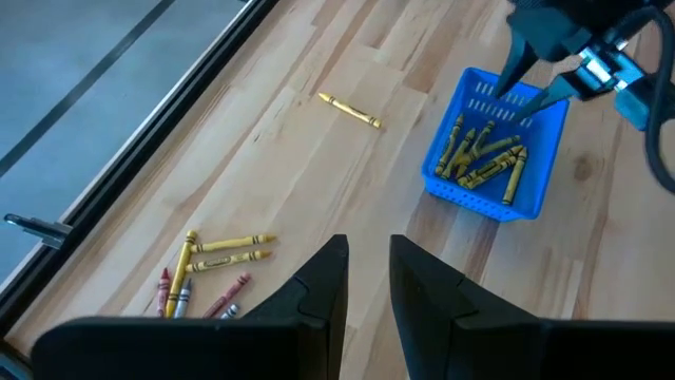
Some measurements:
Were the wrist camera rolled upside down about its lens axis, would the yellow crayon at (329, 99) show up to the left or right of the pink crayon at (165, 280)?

left

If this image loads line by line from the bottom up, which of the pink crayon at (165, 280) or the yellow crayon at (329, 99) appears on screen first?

the pink crayon

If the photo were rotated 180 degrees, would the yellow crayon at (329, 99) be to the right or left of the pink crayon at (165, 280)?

left

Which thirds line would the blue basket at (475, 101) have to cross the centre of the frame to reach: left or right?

left

